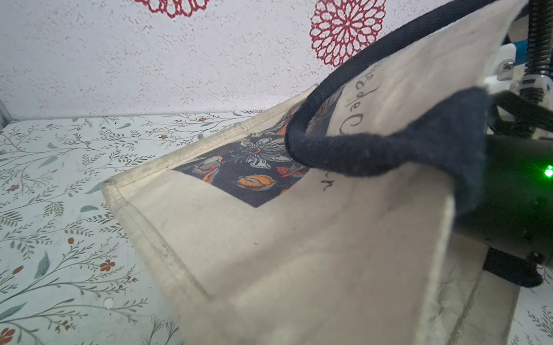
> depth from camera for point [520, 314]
10.4 in
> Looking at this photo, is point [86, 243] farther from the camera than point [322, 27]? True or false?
false
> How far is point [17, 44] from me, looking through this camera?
16.4 in
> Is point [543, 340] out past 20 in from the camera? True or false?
false
